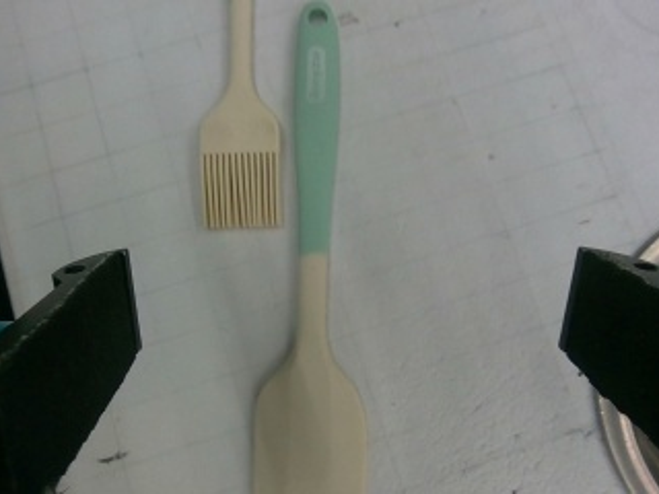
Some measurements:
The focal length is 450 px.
(1) Tell me the distance from the viewpoint to the brush at [241, 175]. Give it in cm. Answer in JSON.
Solution: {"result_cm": 17.2}
(2) From where this photo was taken, how far away is the spatula at [311, 309] (cm)? Answer in JSON.
Solution: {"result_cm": 17.2}
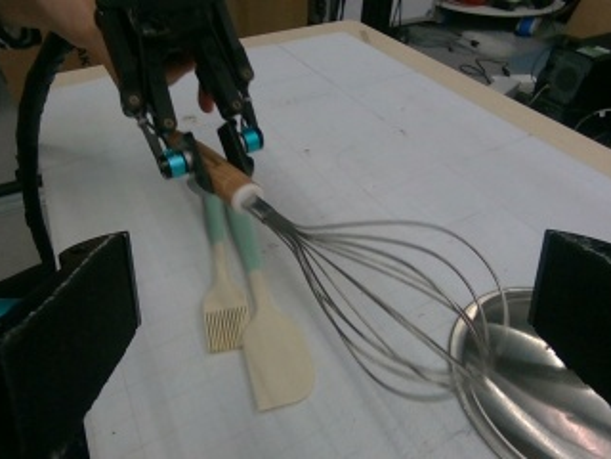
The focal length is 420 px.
(3) Tell me the distance from the viewpoint to the cream spatula at [273, 356]. Give it in cm. Answer in JSON.
Solution: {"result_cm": 27.1}
(4) From where this photo was taken, how far away is the spot at [581, 207] (cm)? Answer in JSON.
Solution: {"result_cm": 39.2}
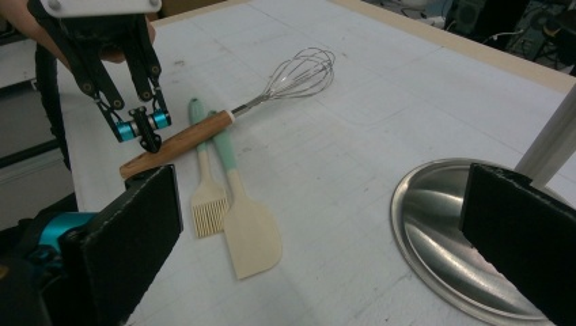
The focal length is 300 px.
(5) Tell me the distance from the viewpoint to the cream pastry brush at [209, 209]. Give it in cm. Answer in JSON.
Solution: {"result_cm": 25.3}
(6) From where this photo was taken, how far away is the whisk at [204, 133] (cm)? Answer in JSON.
Solution: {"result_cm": 30.5}
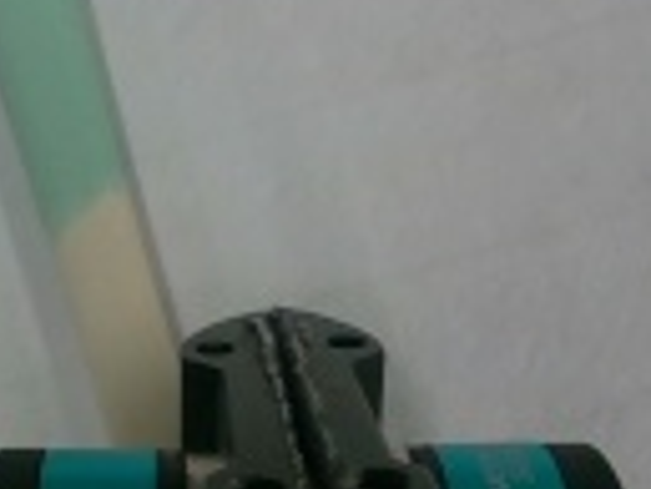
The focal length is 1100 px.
(7) Tell me the distance from the viewpoint to the spot at [37, 365]. Give it in cm. Answer in JSON.
Solution: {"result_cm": 11.3}
(8) From where this photo was taken, how far away is the spot at [138, 73] (cm)? Answer in JSON.
Solution: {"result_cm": 12.0}
